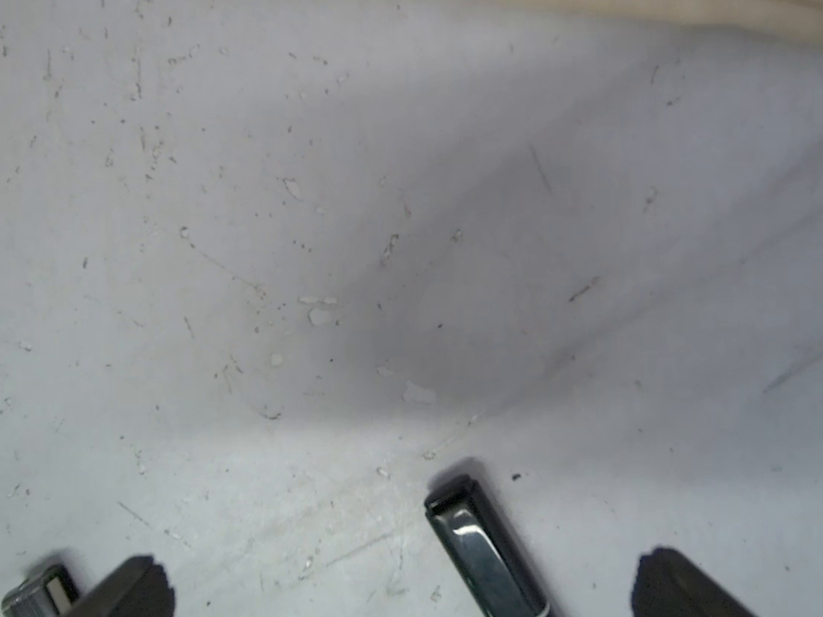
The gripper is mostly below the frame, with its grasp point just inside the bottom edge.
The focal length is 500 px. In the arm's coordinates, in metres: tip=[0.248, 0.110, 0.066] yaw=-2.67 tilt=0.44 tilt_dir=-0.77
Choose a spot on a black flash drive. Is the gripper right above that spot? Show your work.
Black flash drive: at (462, 516)
Where the gripper would land: (426, 470)
Error right in the image ~ 0.012 m
Error up in the image ~ -0.008 m
Image right, in the arm's axes = (cos(yaw), sin(yaw)) = (cos(-2.67), sin(-2.67)) = (-0.891, -0.454)
Image up, in the arm's axes = (-sin(yaw), cos(yaw)) = (0.454, -0.891)
Move = error right * image right + error up * image up = 0.012 * (-0.891, -0.454) + (-0.008) * (0.454, -0.891) = (-0.014, 0.002) m
Target = tip + move = (0.248, 0.110) + (-0.014, 0.002) = (0.234, 0.112) m
Distance to move = sqrt((-0.014)**2 + 0.002**2) = 0.014 m
Lined up (within 0.02 m)? 0.014 < 0.02, so yes
